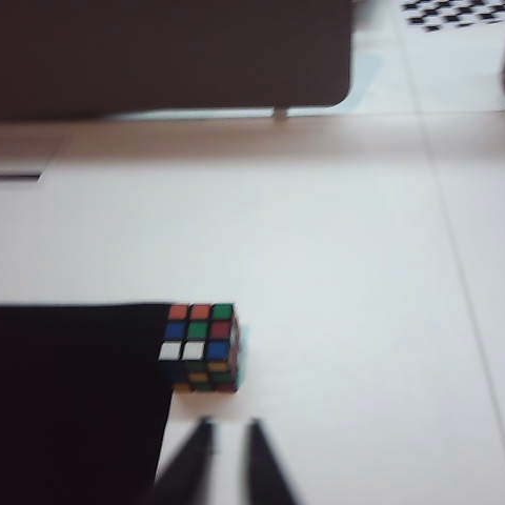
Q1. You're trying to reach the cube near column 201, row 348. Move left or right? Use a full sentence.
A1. To grasp the cube near column 201, row 348, the jaws have to slide left.

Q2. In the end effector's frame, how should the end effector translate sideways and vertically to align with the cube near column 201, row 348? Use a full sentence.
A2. To center the cube near column 201, row 348 on the tool axis, the gripper moves 5.9cm to the left and 19.0cm down.

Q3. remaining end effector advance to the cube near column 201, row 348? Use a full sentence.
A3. In the pointing direction, the distance still to close between the jaws and the cube near column 201, row 348 is 22.7cm.

